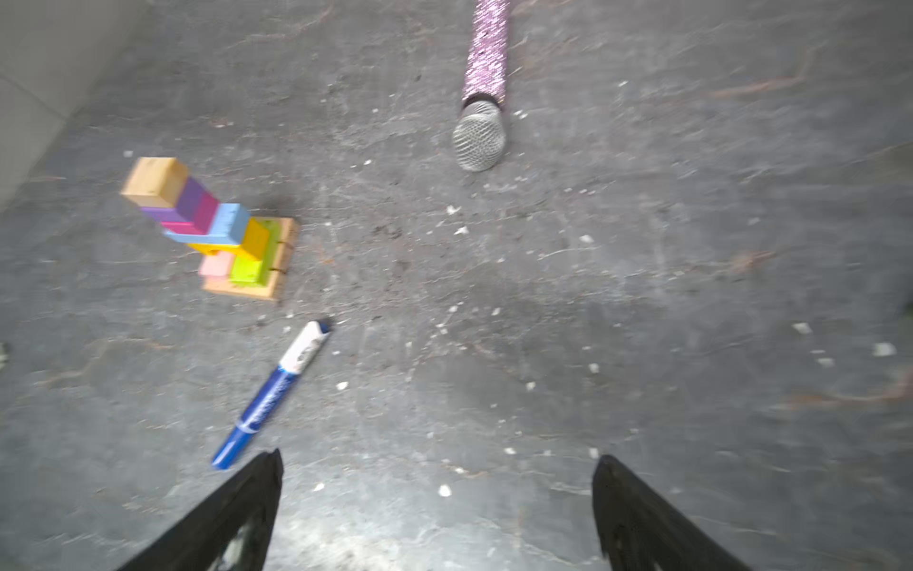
To be level with the blue-and-white marker pen seen at (315, 331), the gripper must still advance 0.166m.
In the left-right direction, the blue-and-white marker pen seen at (315, 331) is displaced from the claw by 0.102m to the left.
